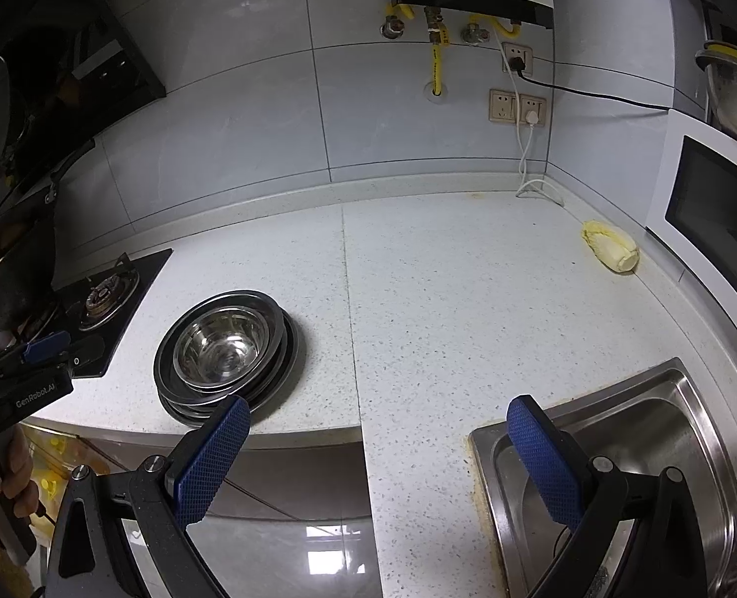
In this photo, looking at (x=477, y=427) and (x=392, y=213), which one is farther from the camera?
(x=392, y=213)

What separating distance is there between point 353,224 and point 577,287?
444 millimetres

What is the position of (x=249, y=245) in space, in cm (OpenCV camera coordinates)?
(-25.1, -11.4, 60.7)

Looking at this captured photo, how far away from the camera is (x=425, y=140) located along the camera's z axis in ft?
2.107

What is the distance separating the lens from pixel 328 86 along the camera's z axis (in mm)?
541

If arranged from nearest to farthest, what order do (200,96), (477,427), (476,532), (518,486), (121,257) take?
(476,532) < (518,486) < (477,427) < (200,96) < (121,257)

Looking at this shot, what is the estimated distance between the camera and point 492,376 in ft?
1.052

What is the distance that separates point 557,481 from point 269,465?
43.0cm

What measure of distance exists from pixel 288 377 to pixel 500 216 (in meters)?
0.540

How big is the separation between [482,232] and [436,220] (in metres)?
0.101

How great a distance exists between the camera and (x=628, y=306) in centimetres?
37.5

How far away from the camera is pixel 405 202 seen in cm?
68.3

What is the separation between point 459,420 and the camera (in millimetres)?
285

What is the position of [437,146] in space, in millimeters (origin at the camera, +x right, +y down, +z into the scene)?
(163, -365, 654)

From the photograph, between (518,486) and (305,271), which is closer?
(518,486)

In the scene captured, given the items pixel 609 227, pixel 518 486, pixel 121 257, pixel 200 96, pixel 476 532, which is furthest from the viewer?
pixel 121 257

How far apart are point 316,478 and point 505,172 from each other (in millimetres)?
820

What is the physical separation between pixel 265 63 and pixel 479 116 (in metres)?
0.500

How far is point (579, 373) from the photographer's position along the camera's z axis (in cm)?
30.3

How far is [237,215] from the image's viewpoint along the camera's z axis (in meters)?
0.697

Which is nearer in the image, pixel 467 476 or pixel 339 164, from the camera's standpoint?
pixel 467 476

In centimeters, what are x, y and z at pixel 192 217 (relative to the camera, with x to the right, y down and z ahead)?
(-45.7, -21.4, 68.0)

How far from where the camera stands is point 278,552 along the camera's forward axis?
735mm
